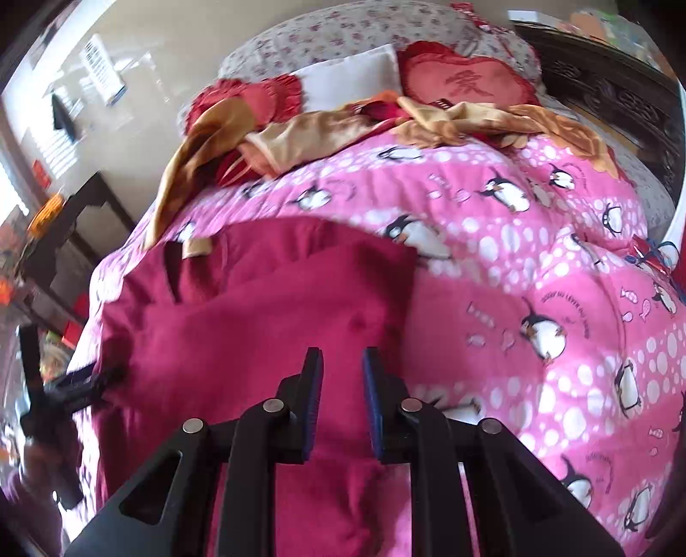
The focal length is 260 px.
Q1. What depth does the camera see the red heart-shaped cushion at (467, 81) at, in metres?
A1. The camera is 0.491 m from the red heart-shaped cushion at (467, 81).

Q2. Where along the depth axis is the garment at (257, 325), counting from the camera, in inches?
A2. It's roughly 8.0 in from the lens.

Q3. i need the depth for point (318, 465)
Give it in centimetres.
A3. Its depth is about 13.9 cm.

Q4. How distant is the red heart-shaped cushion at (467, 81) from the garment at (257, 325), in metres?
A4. About 0.769 m apart.

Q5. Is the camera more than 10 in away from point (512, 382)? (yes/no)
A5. No

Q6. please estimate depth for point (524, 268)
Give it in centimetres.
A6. Looks like 18.7 cm.

